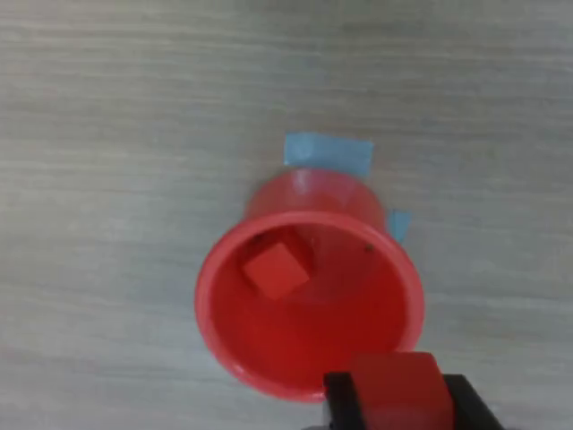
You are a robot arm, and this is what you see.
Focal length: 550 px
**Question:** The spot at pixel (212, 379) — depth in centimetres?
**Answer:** 34.2 centimeters.

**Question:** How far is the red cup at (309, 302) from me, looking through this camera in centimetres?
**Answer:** 29.9 centimeters.

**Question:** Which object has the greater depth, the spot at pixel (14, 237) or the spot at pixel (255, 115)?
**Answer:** The spot at pixel (14, 237).

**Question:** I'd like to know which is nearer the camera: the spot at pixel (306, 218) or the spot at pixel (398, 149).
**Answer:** The spot at pixel (306, 218).

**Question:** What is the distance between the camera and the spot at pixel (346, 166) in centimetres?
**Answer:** 27.6 centimeters.

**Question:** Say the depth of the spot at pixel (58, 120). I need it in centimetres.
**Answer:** 27.9 centimeters.

